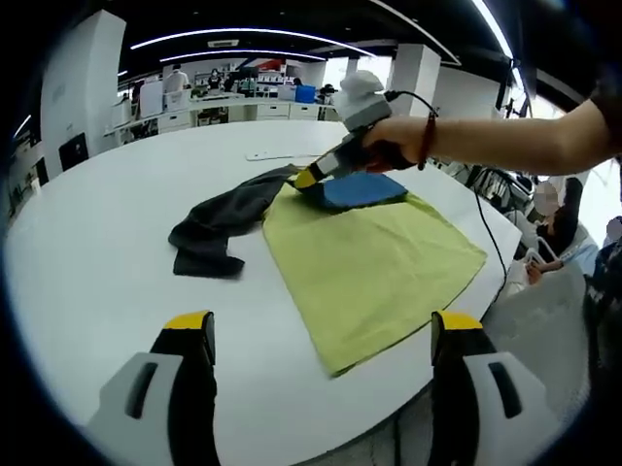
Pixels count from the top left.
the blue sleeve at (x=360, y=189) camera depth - 416 millimetres
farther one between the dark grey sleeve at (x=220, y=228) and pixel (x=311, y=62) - pixel (x=311, y=62)
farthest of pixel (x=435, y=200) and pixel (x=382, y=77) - pixel (x=382, y=77)
